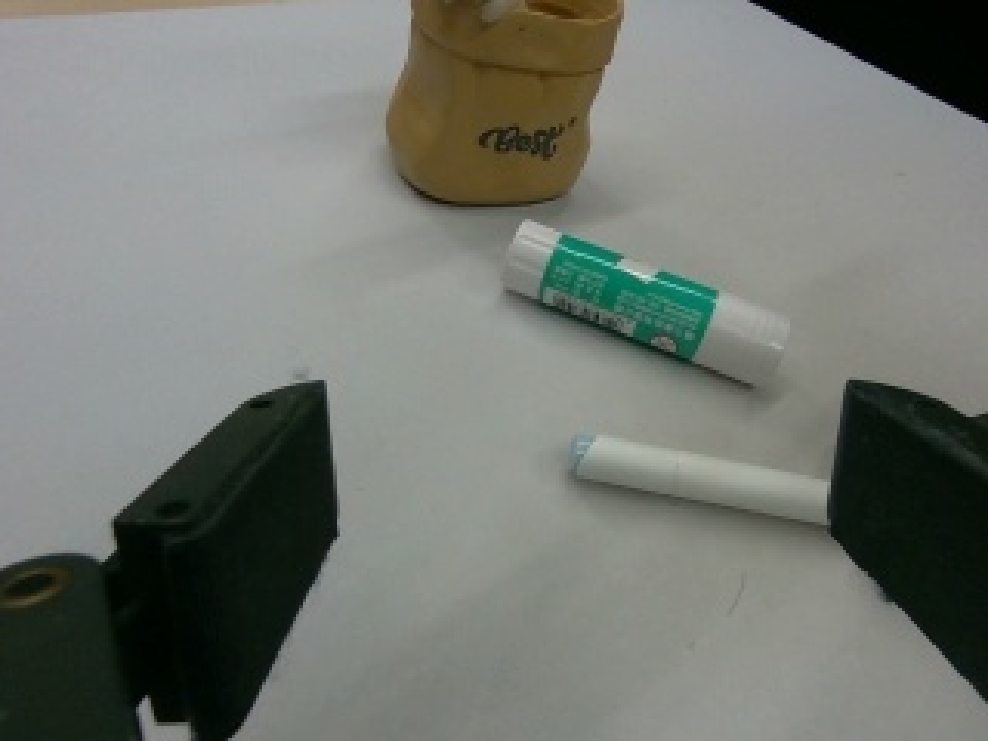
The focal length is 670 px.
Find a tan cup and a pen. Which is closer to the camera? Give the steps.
Tan cup: pixel (501, 100), depth ≈ 24.0 cm
Pen: pixel (705, 473), depth ≈ 19.0 cm
Comparison: 19.0 < 24.0
Closer to the camera: pen
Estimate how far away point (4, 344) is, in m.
0.184
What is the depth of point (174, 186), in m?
0.248
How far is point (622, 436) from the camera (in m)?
0.206
